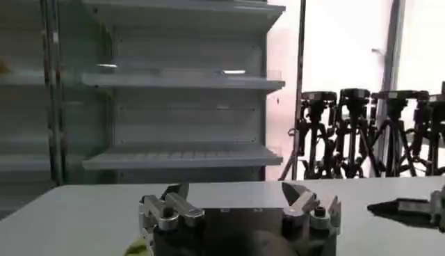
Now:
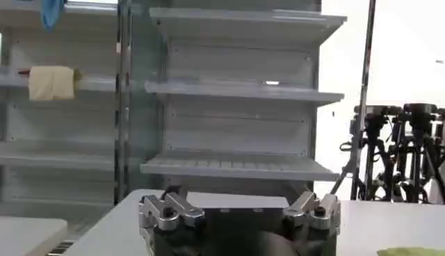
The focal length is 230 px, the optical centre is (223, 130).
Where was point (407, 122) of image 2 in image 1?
[344, 106]
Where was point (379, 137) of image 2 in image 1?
[320, 121]
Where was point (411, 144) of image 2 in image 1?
[349, 126]
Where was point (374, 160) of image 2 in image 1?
[316, 143]
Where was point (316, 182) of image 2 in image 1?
[267, 167]
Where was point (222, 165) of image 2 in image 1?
[172, 156]
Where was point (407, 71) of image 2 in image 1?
[348, 59]
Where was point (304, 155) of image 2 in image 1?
[255, 142]
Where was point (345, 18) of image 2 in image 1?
[283, 8]
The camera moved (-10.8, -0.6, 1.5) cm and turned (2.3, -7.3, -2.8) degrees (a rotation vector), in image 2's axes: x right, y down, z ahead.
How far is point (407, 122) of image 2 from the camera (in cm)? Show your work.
In image 1: (344, 106)
Lens distortion: small
Without the rotation = (344, 106) rotated by (-2.3, 7.3, 2.8) degrees = (385, 121)
Disparity in x = 385 − 407 = -22 px
Pixels from centre = 385 − 223 = 162 px
Depth = (focal length × move right − pixels from centre × move ahead) / disparity = (230 × (-10.8) − 162 × 1.5) / (-22) = (-2484 − 243) / (-22) = -2727 / (-22) = 124.0 cm
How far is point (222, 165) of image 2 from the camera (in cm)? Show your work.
In image 1: (172, 156)
Lens distortion: small
Without the rotation = (172, 156) rotated by (-2.3, 7.3, 2.8) degrees = (200, 163)
Disparity in x = 200 − 222 = -22 px
Pixels from centre = 200 − 223 = -23 px
Depth = (focal length × move right − pixels from centre × move ahead) / disparity = (230 × (-10.8) − (-23) × 1.5) / (-22) = (-2484 − (-34.5)) / (-22) = -2449.5 / (-22) = 111.3 cm
